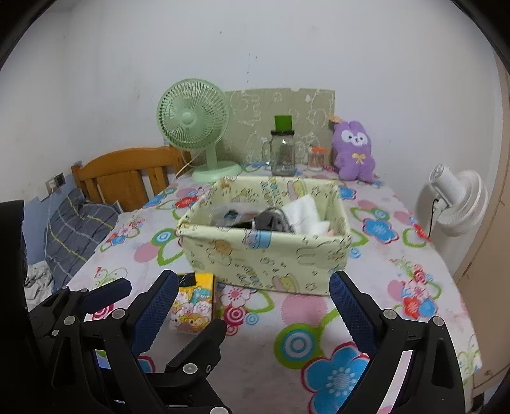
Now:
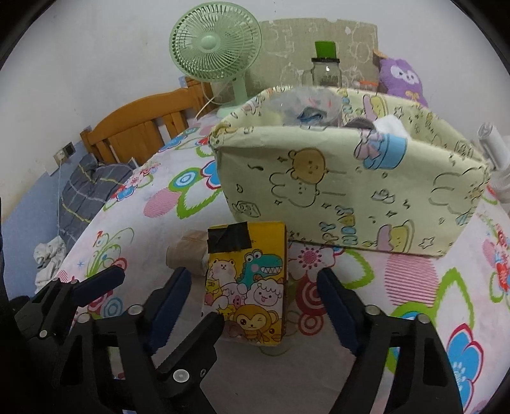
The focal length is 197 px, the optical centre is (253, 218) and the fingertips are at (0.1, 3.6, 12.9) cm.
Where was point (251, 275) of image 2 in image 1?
[196, 298]
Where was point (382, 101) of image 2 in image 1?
[302, 184]
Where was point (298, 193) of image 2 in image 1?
[221, 259]
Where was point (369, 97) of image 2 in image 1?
[291, 183]
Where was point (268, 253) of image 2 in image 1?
[204, 288]
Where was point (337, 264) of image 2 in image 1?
[251, 298]
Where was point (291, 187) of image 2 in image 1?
[217, 255]
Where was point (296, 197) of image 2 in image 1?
[221, 260]
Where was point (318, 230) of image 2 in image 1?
[237, 278]
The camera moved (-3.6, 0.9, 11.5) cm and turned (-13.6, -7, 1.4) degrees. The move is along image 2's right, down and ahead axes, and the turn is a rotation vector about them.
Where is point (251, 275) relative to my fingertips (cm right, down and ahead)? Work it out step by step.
Same point in image 1: (196, 298)
Lens distortion: too large to triangulate
Depth by eye: about 10.9 cm
Right of the camera = (x - centre x) * depth / focal length = (251 - 253) * 10.9 / 197 = -0.1 cm
Down from the camera = (y - centre y) * depth / focal length = (275 - 218) * 10.9 / 197 = 3.2 cm
From the fingertips = (right, down, depth) - fingertips = (-0.1, 3.2, 10.9) - (0.1, 3.6, 12.9) = (-0.2, -0.4, -2.0) cm
Between the fingers? yes
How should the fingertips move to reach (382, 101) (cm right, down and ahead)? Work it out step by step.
Same point in image 1: (302, 184)
Lens distortion: too large to triangulate
Depth by eye: about 16.0 cm
Right of the camera: about 14.9 cm
Down from the camera: about -13.6 cm
From the fingertips = (right, down, depth) - fingertips = (14.9, -13.6, 16.0) - (0.1, 3.6, 12.9) = (14.8, -17.2, 3.1) cm
Between the fingers? no
